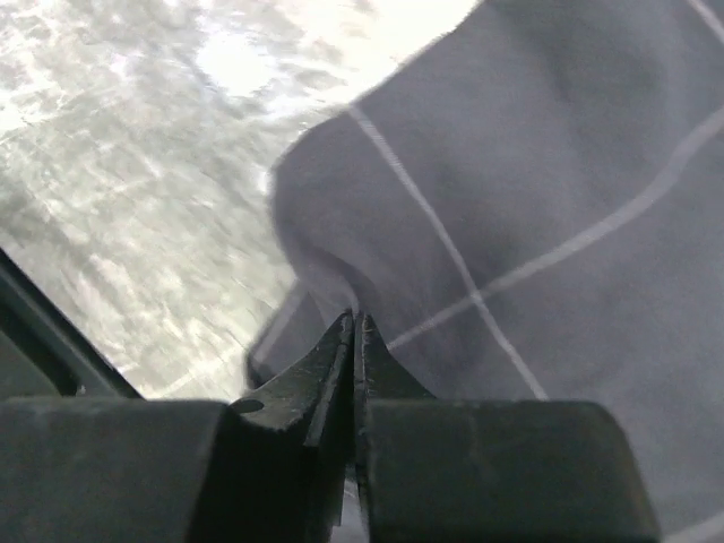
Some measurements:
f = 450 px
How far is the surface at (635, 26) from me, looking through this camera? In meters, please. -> 0.121 m
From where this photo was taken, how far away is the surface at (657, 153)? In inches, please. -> 5.1 in
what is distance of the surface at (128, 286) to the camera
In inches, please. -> 6.7 in
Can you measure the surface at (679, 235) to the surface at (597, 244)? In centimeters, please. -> 2.3 cm
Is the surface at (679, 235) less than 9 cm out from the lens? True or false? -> false
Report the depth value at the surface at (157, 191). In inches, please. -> 6.2 in
